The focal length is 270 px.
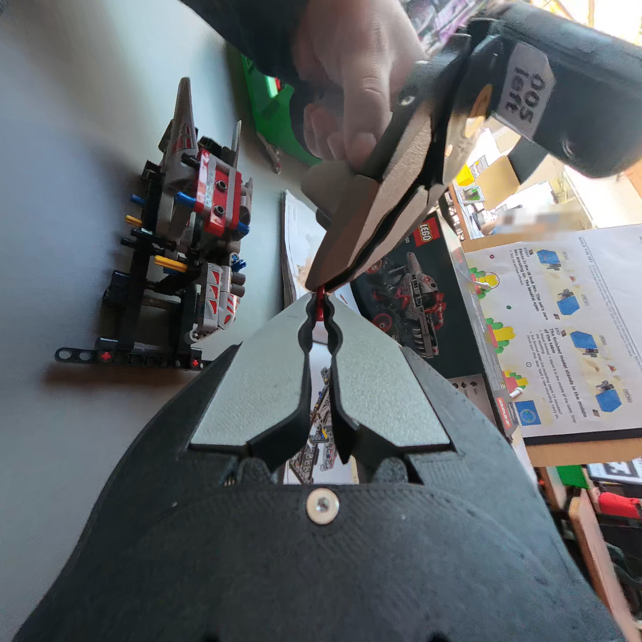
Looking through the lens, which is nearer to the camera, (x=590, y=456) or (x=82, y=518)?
(x=82, y=518)

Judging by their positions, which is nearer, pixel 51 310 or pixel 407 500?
pixel 407 500

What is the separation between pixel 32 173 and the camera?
0.534 ft

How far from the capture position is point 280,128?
1.093ft

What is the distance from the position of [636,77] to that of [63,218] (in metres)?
0.298

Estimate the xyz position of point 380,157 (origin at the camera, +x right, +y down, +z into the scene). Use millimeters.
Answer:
(28, -78, 129)

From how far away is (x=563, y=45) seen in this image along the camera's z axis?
12.6 cm

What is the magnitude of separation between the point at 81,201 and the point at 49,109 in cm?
6.6

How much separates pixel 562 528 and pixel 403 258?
2.025 m

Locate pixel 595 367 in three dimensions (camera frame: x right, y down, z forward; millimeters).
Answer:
(367, 63, 361)

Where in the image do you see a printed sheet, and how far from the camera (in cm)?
(562, 330), 38.2 cm

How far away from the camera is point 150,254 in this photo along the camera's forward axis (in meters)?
0.178

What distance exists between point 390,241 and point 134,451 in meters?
0.162

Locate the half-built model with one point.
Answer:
[187,236]

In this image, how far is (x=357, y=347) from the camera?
0.095 meters

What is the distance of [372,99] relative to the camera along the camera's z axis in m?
0.145

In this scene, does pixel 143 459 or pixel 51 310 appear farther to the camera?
pixel 51 310

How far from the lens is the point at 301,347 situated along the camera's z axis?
95mm

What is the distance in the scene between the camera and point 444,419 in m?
0.071
